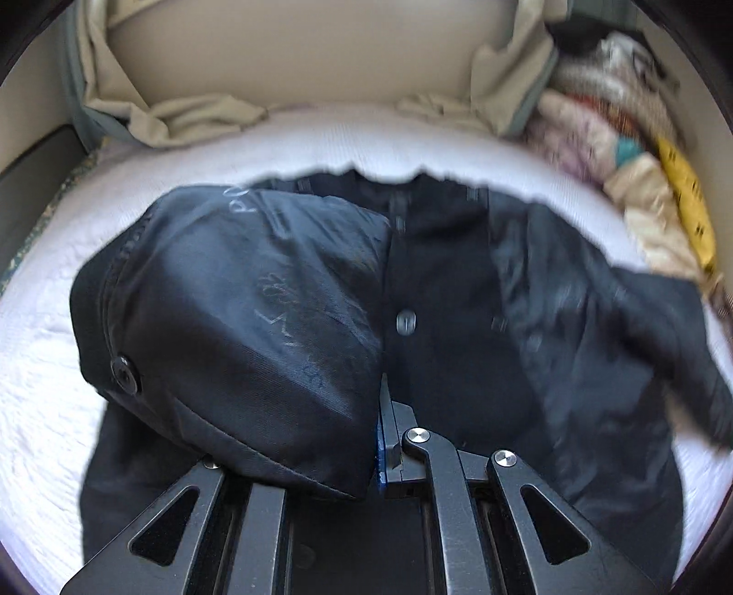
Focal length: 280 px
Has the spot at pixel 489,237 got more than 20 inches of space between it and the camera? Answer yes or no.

no

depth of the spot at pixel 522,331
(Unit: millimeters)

Approximately 208 millimeters.

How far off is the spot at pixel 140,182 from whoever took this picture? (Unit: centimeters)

About 38.6 centimeters from the camera.

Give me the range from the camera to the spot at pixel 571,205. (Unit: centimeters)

36.8 centimeters.

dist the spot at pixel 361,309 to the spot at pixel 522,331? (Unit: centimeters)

Just about 17.6 centimeters.

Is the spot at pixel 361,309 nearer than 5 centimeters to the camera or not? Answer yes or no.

no

